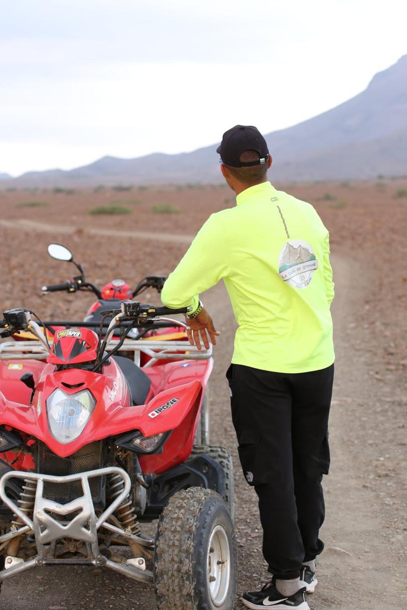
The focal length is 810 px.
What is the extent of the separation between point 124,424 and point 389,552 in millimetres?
1996

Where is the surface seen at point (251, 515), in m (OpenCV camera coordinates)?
(0.31, 1.36, 5.20)

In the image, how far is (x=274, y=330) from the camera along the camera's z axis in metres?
3.63

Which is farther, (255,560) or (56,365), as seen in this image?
(255,560)

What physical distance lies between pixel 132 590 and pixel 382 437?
10.5ft

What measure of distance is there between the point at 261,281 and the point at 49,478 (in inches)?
49.4

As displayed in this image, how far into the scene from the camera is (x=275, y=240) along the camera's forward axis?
3568 mm

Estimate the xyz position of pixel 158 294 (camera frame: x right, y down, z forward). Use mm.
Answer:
(-764, -176, 13635)

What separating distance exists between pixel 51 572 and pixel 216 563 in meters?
1.16

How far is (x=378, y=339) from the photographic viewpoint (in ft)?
34.4

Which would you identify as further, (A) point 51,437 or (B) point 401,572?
(B) point 401,572

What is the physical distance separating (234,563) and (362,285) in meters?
12.0

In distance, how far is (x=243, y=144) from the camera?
3.63m

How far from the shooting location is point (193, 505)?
11.5ft

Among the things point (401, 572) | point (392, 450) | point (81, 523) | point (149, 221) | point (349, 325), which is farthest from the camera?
point (149, 221)

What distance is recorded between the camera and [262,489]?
12.3 ft

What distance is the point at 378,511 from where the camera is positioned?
524 cm

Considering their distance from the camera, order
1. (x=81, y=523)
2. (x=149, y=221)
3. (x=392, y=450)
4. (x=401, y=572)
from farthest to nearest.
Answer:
(x=149, y=221) > (x=392, y=450) > (x=401, y=572) > (x=81, y=523)

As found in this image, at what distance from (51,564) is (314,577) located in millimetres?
1447

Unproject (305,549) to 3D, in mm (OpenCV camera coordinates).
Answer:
(511, 1229, 4059)

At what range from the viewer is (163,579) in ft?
11.0

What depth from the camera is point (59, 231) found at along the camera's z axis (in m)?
30.4
